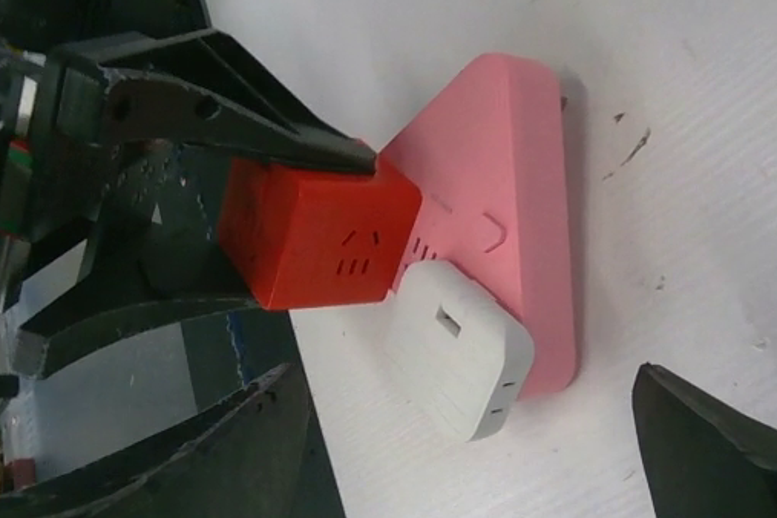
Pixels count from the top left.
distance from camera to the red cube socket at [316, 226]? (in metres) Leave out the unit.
0.256

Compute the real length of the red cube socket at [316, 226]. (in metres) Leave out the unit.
0.084

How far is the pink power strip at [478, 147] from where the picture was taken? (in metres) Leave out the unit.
0.253

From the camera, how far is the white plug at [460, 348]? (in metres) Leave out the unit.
0.249

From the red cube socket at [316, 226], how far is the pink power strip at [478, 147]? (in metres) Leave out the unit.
0.069

